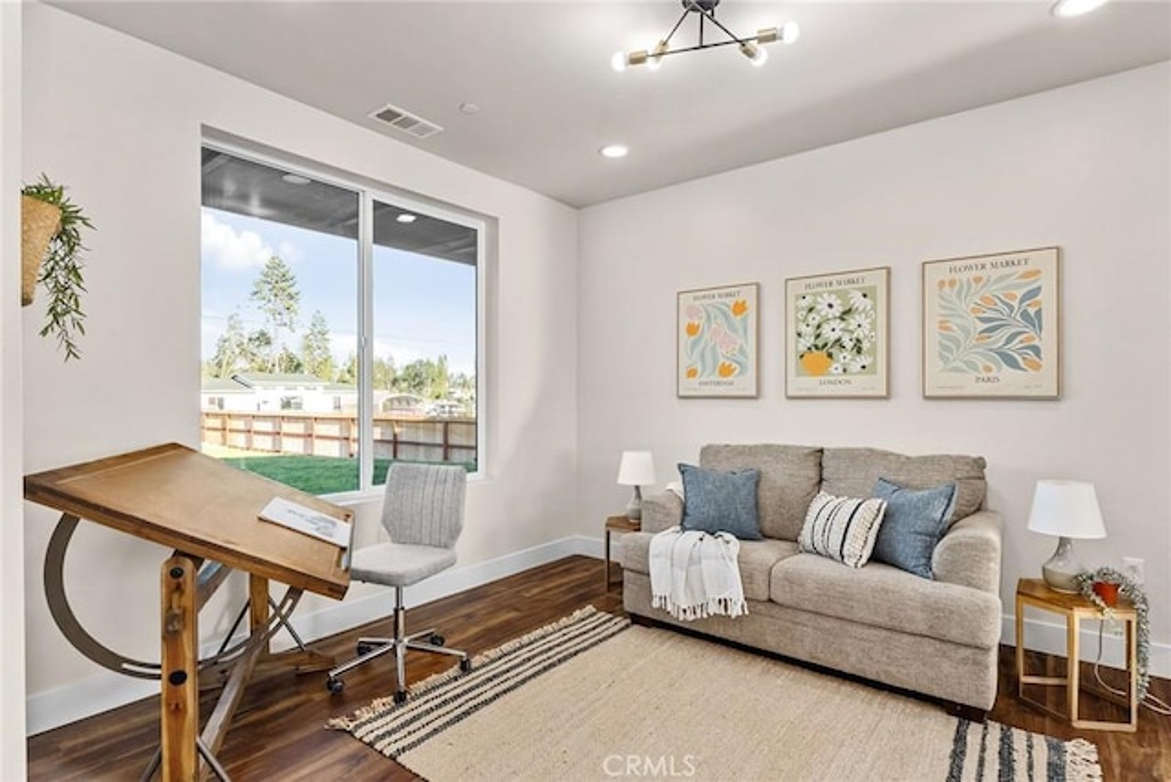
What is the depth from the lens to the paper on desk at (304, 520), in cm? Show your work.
Opposite edges: (263, 507), (350, 538)
Physical size across the view ≈ 35.2 cm
Size in pixels = sqrt((350 - 263)^2 + (538 - 507)^2) = 92 px
Focal length ≈ 620 px
Depth = focal length * physical size / size in pixels = 620 * 35.2 / 92 = 237.2 cm
